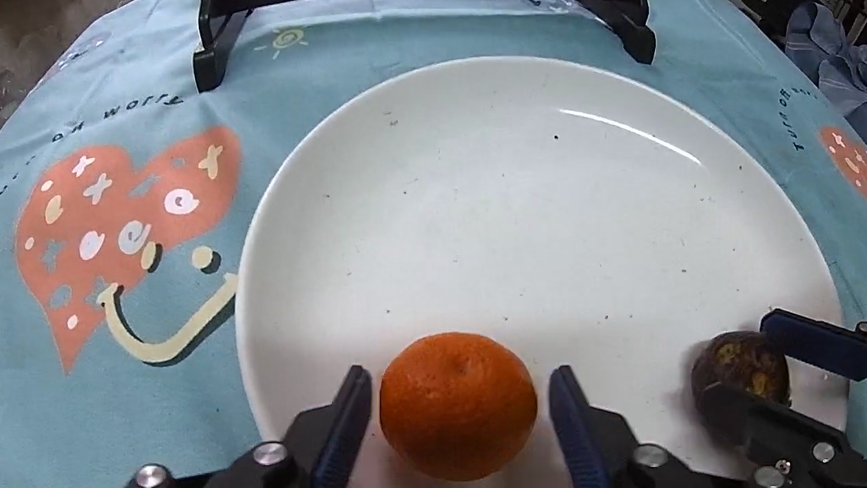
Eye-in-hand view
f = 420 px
Q1. To reach the large white plate at (527, 160), which vertical direction in the picture must the orange at (459, 405) travel?
A1. Up

Q2. Compared with the orange at (459, 405), which side is the brown fruit at (740, 373) on in the image, left or right?
A2. Right

Q3. Compared with the large white plate at (527, 160), is the brown fruit at (740, 373) further right or left in the photo?
A3. Right

Q4. To place the large white plate at (527, 160) at the brown fruit at (740, 373), would a person move it down or up in the picture?
A4. Down

Q5. Would a robot that picked up the orange at (459, 405) and carried it to the large white plate at (527, 160) need to move it farther from the camera or closer to the camera?
A5. Farther

